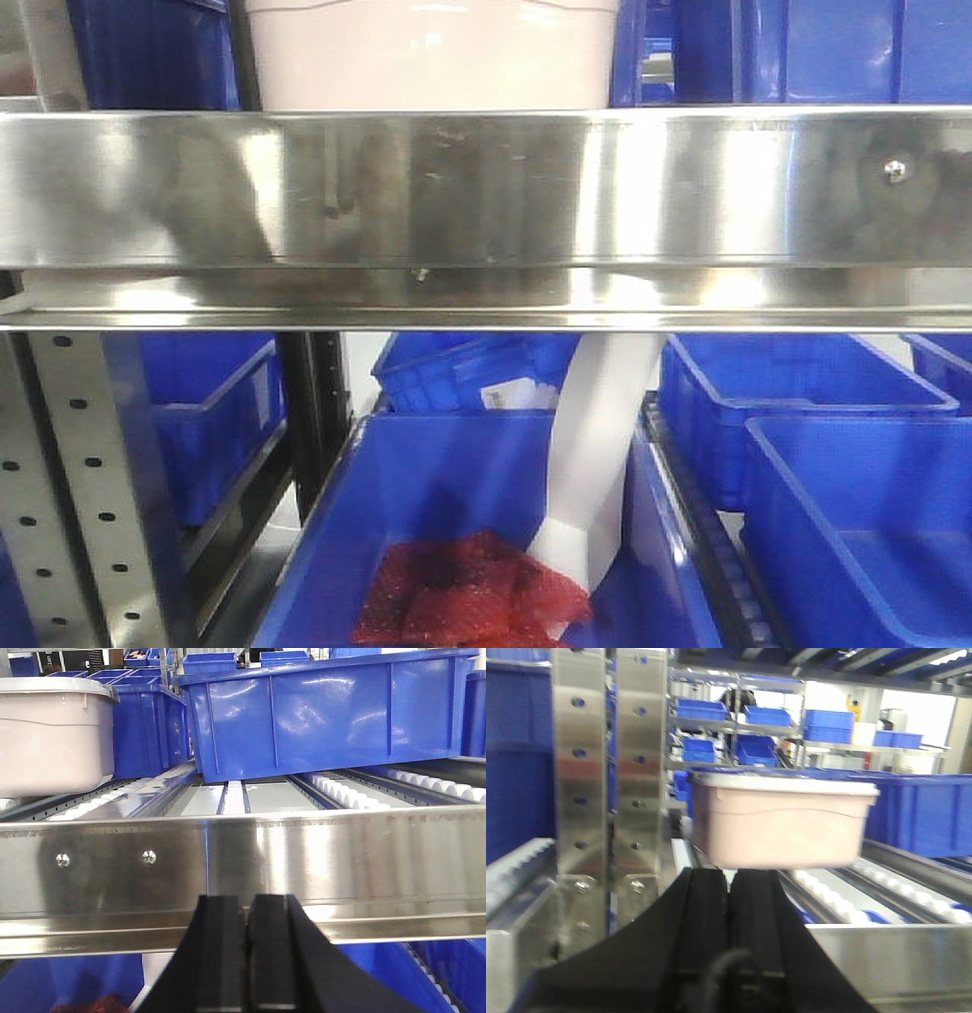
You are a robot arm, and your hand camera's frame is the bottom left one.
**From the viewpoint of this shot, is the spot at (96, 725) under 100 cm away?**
Yep

